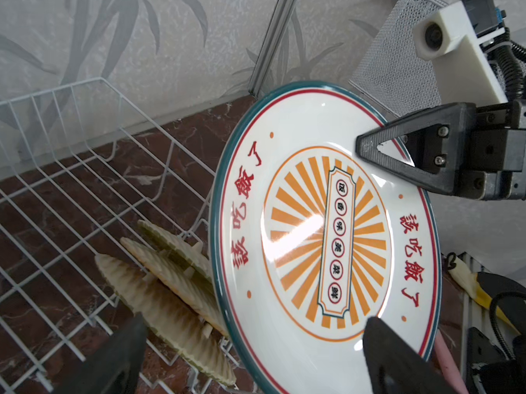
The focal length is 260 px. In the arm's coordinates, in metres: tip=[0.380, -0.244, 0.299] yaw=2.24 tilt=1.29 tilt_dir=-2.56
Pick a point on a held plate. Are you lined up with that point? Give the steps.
Held plate: at (322, 234)
Going straight down, the gripper lands at: (232, 356)
Offset right in the picture: about 0.060 m
Offset up in the picture: about 0.074 m
Picture right, in the arm's axes = (cos(yaw), sin(yaw)) = (cos(2.24), sin(2.24)) = (-0.620, 0.784)
Picture up, in the arm's axes = (-sin(yaw), cos(yaw)) = (-0.784, -0.620)
Move = offset right * picture right + offset up * picture up = 0.060 * (-0.620, 0.784) + 0.074 * (-0.784, -0.620) = (-0.095, 0.001) m
Target = tip + move = (0.380, -0.244) + (-0.095, 0.001) = (0.285, -0.243) m
Length of the move = sqrt((-0.095)^2 + 0.001^2) = 0.095 m
Lined up (within 0.02 m)? 0.095 >= 0.02, so no
